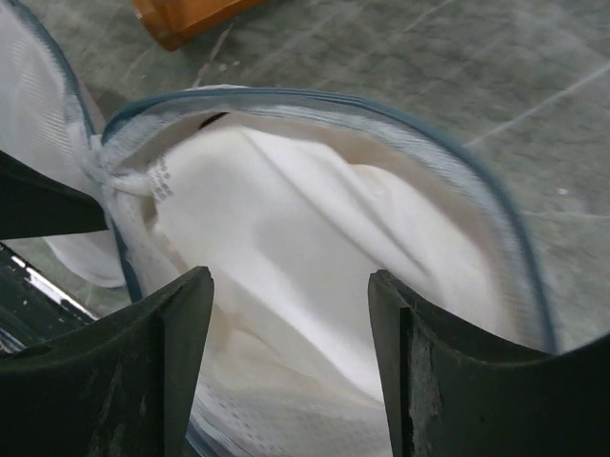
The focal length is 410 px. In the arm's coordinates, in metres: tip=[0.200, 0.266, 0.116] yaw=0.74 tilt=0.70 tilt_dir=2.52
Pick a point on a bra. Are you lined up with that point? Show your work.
Bra: pixel (304, 219)
Going straight down, the gripper lands at: (304, 258)
Error right in the image ≈ 0.001 m
Error up in the image ≈ 0.017 m
Image right, in the arm's axes = (cos(yaw), sin(yaw)) = (cos(0.74), sin(0.74)) = (0.738, 0.674)
Image up, in the arm's axes = (-sin(yaw), cos(yaw)) = (-0.674, 0.738)
Move = error right · image right + error up · image up = 0.001 · (0.738, 0.674) + 0.017 · (-0.674, 0.738) = (-0.011, 0.013) m
Goal = tip + move = (0.200, 0.266) + (-0.011, 0.013) = (0.189, 0.279) m
Length of the move = √((-0.011)² + 0.013²) = 0.017 m
Lined up (within 0.02 m)? 0.017 < 0.02, so yes
